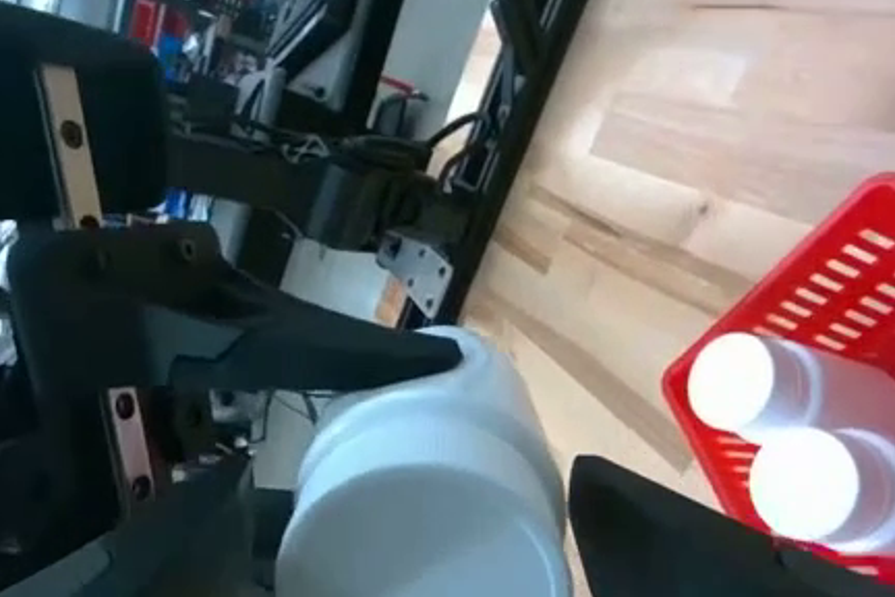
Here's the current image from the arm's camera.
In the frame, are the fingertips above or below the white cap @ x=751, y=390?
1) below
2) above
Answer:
1
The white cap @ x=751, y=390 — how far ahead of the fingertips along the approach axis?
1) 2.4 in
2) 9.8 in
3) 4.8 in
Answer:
3
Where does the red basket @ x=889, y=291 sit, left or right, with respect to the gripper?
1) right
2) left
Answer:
1
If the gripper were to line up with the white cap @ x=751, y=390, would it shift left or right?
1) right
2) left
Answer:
1
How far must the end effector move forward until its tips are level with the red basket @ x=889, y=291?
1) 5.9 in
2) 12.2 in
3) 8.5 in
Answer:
1
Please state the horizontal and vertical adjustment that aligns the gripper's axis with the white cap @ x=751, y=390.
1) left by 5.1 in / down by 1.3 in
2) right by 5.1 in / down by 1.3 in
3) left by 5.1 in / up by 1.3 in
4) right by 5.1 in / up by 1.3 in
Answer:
2
